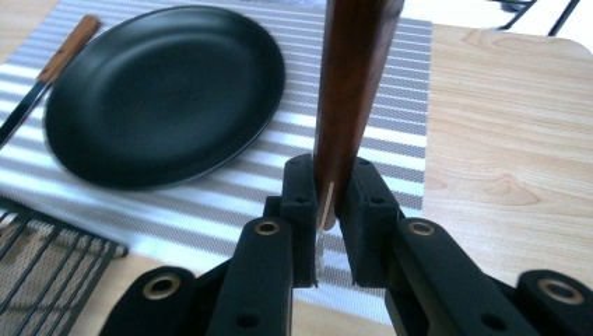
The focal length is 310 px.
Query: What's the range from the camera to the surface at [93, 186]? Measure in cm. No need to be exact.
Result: 26
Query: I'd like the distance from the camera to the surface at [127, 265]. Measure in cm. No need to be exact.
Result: 22
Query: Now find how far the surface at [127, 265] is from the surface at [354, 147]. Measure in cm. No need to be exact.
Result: 22
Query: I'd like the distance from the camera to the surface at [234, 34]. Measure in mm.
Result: 308
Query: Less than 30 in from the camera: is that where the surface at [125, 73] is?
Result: Yes
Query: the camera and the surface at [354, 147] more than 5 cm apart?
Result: Yes
